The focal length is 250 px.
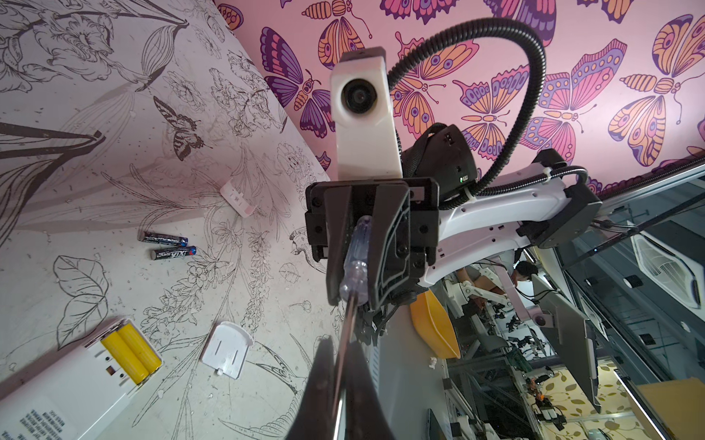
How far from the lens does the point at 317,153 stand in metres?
0.768

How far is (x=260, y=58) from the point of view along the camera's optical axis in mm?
673

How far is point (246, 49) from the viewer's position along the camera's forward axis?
2.194 feet

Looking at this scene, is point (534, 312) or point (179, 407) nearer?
point (179, 407)

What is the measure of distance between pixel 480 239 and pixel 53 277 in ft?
1.669

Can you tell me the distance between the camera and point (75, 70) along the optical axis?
0.263 m

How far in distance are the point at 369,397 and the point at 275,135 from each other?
564 mm

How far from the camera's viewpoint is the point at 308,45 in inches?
25.16

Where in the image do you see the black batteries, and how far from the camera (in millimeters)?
(173,252), 262 millimeters

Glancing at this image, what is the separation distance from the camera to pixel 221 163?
1.270ft

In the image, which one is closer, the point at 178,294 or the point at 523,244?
the point at 178,294

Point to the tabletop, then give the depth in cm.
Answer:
[114,182], 25.0 cm

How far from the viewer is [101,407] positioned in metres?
0.172

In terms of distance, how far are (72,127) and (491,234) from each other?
0.547m

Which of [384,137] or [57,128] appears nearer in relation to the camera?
[384,137]

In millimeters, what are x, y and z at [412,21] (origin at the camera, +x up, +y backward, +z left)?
(423, -576, -173)

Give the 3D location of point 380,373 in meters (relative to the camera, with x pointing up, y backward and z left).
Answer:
(-0.304, -0.508, -0.087)

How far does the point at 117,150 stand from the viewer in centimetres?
26.6

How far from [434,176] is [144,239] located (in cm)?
29.0
